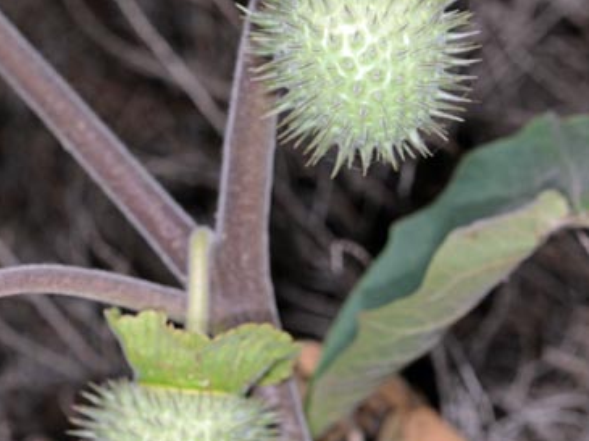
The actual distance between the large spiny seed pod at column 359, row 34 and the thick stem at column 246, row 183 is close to 7.0 cm.
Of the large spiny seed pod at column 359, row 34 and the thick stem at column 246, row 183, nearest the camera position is the large spiny seed pod.
